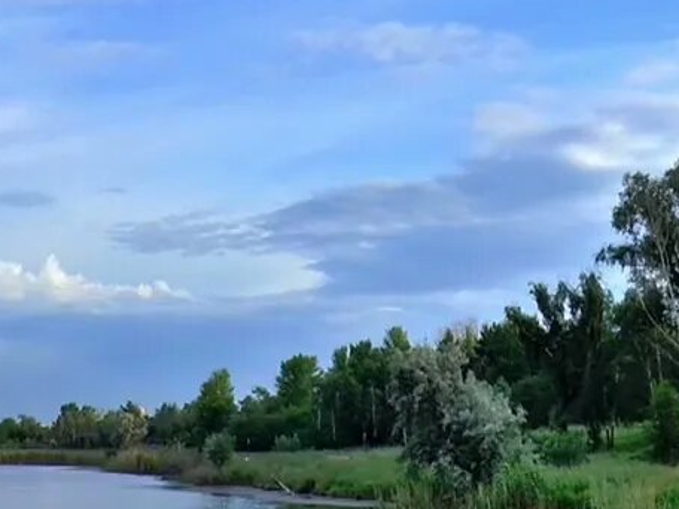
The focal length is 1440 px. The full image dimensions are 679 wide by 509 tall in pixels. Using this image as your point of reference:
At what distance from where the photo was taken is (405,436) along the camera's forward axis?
154 ft

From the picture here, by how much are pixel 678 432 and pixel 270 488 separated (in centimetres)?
2629

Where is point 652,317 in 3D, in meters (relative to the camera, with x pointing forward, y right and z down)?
(68.36, 14.51, 2.96)

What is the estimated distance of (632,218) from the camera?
67642 millimetres

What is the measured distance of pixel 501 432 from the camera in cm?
4281

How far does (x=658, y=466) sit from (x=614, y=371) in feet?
94.5

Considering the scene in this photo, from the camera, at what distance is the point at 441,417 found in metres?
44.3

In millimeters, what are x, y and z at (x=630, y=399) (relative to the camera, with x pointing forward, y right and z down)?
(72247, 14265, 7162)

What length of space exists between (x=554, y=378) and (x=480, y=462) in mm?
35386

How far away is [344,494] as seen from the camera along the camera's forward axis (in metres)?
59.6

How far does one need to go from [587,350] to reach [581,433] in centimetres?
1585

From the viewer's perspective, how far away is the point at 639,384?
239ft

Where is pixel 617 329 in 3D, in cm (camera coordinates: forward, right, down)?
(7446, 1403, 383)

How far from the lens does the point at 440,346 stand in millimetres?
47049

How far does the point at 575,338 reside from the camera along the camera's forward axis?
256 feet

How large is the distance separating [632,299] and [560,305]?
7088 millimetres

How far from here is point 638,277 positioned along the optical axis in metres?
68.7
